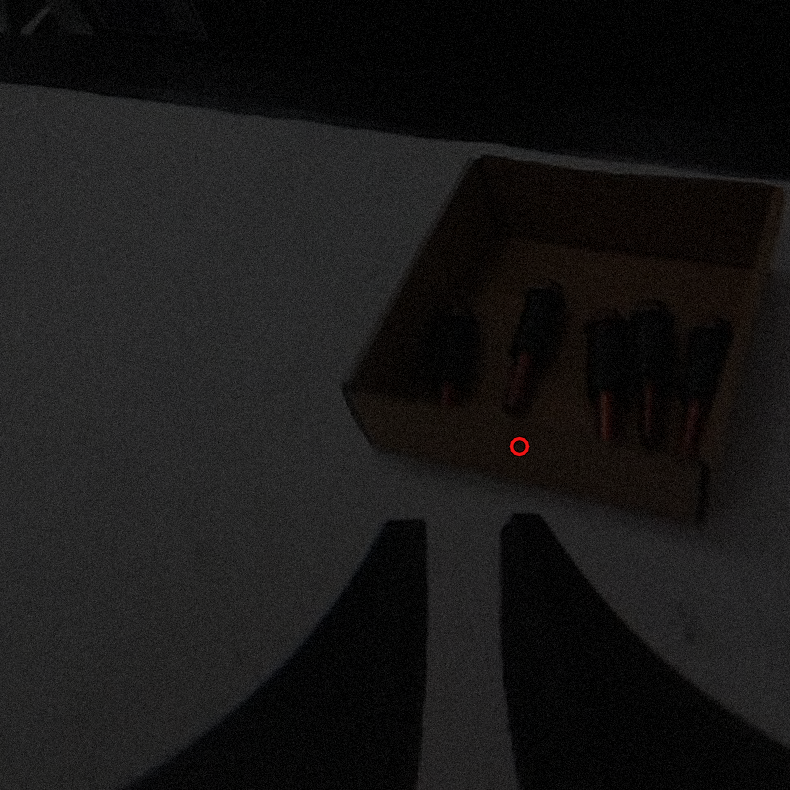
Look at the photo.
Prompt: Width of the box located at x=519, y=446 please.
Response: approximately 153 mm

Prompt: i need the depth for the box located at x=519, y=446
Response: approximately 320 mm

